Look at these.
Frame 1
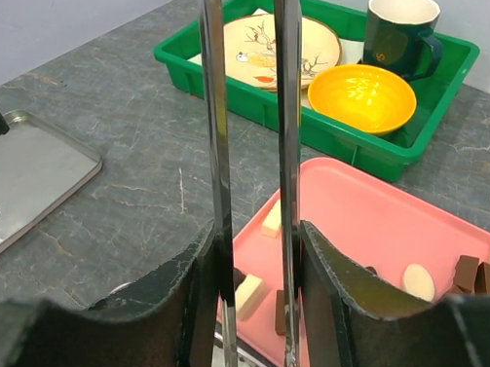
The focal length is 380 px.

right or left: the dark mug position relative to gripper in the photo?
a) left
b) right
b) right
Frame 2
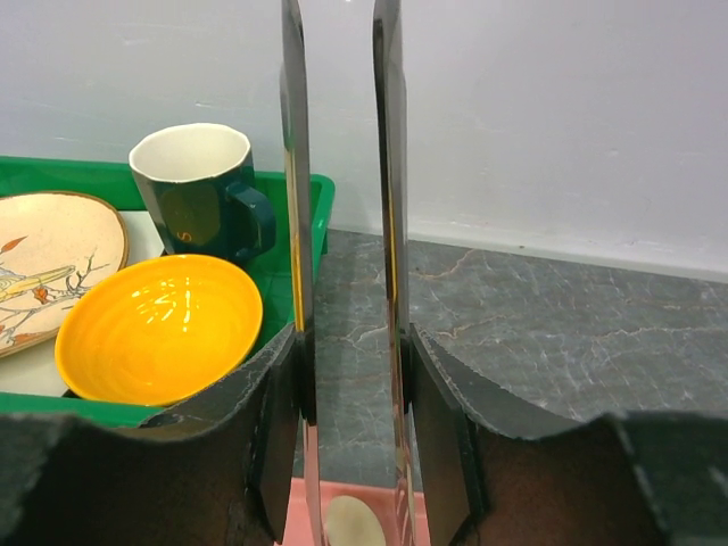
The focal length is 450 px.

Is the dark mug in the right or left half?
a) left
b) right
a) left
